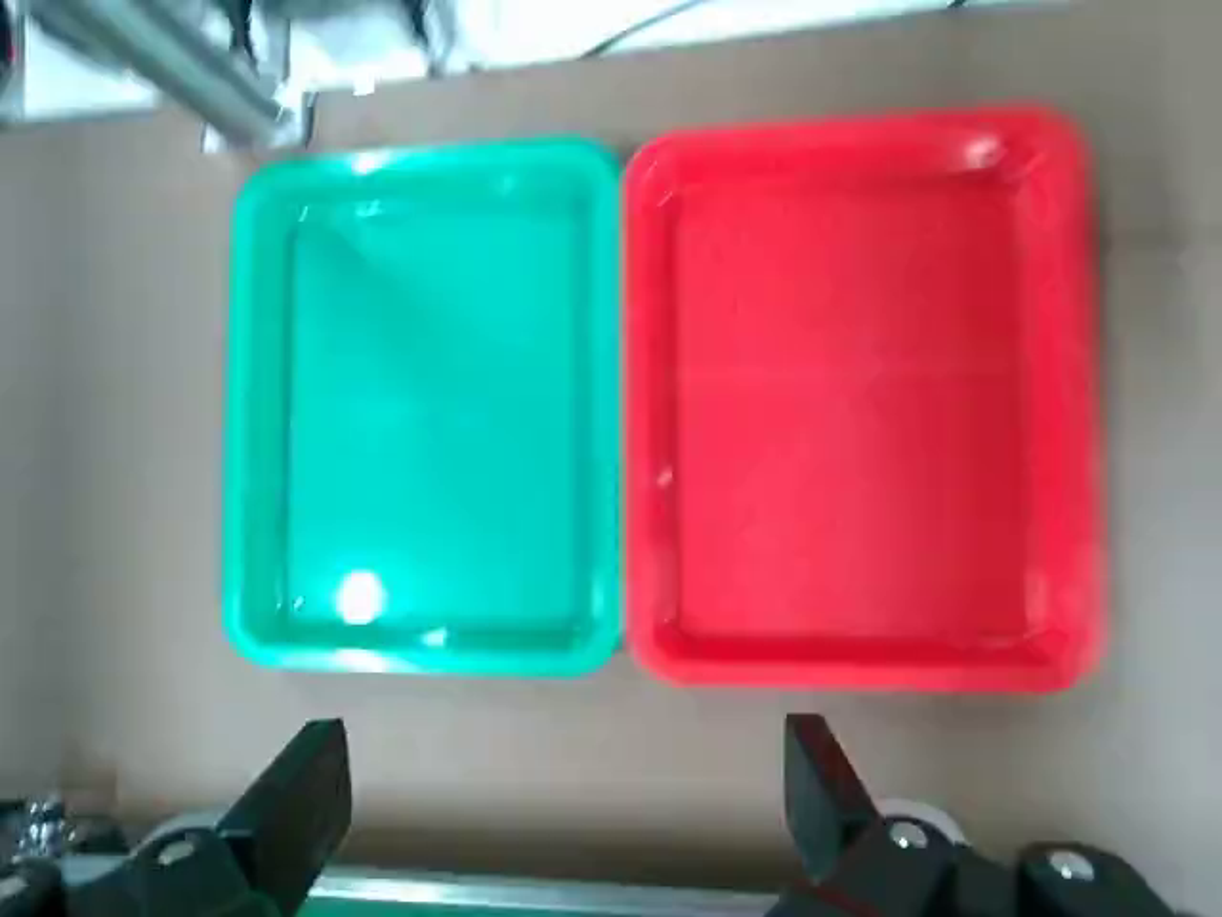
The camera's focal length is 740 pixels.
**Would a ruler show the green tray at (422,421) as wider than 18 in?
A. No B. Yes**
A.

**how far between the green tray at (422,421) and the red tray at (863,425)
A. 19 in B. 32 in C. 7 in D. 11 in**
D.

